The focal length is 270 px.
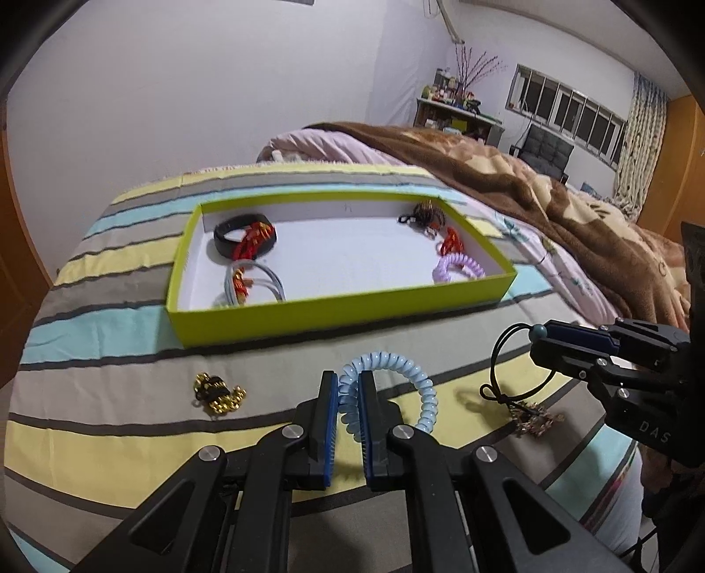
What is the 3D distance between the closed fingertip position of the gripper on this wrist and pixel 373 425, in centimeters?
4.7

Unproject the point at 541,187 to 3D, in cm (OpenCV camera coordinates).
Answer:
(61.5, -38.8, 64.3)

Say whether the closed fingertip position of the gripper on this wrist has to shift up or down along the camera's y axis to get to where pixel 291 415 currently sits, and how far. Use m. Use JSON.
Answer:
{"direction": "down", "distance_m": 0.025}

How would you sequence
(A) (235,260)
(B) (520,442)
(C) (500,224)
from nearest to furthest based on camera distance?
(B) (520,442), (A) (235,260), (C) (500,224)

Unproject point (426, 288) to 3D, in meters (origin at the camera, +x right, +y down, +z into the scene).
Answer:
(0.053, -0.013, 0.182)

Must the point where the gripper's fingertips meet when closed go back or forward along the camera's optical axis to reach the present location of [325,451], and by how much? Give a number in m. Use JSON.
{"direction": "back", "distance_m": 0.057}

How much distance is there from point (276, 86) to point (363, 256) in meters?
1.37

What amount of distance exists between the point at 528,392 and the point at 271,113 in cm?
152.1

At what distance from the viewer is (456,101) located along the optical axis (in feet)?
5.97

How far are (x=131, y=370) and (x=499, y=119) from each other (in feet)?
9.45

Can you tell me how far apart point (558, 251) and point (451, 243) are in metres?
0.40

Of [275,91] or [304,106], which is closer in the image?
[275,91]

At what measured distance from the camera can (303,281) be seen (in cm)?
21.3

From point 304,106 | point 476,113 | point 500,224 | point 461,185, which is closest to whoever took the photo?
point 500,224

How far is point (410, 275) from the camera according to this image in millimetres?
237

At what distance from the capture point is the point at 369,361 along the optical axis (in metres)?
0.13

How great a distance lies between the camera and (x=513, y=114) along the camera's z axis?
65.86 inches

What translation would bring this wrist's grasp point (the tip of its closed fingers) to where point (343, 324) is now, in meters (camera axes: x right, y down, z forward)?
(-0.004, -0.024, 0.054)

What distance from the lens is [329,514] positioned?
0.10 metres

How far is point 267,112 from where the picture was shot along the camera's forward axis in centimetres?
107.5

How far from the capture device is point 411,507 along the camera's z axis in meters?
0.06

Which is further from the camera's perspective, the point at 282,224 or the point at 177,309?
the point at 282,224

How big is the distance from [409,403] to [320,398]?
0.08 meters

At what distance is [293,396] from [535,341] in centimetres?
15.3

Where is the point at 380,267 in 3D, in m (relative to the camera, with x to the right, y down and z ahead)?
(0.027, -0.036, 0.239)

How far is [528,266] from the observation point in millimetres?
292

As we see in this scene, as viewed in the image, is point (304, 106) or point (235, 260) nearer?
point (235, 260)
